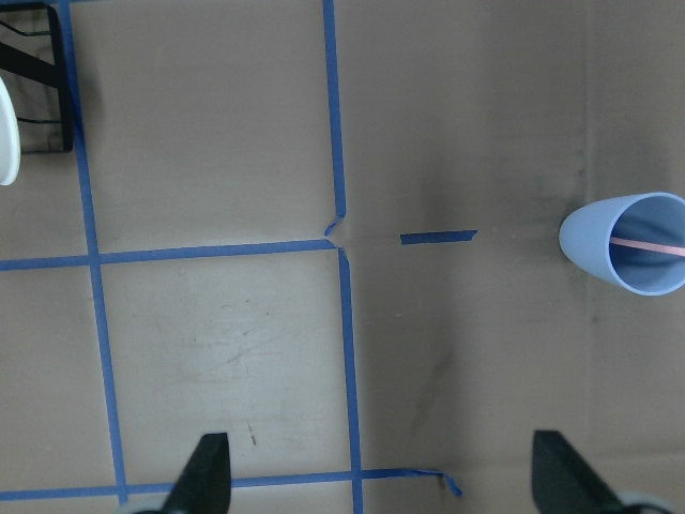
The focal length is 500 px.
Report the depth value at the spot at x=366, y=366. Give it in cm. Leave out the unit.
49.2
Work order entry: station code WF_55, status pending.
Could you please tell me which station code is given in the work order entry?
The station code is WF_55.
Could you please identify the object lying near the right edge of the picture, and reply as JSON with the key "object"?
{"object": "light blue cup"}
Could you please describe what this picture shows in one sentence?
A brownish-grey surface marked with lines of blue tape has a light blue cup with a pink stick-like item in it on the right, part of a black rack with a white round item at the upper left, and dark gripper fingers at the bottom.
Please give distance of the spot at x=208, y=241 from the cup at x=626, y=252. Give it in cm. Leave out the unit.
39.3
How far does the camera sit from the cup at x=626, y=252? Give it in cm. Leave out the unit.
45.8
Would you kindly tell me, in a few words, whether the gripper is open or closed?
The gripper is open.
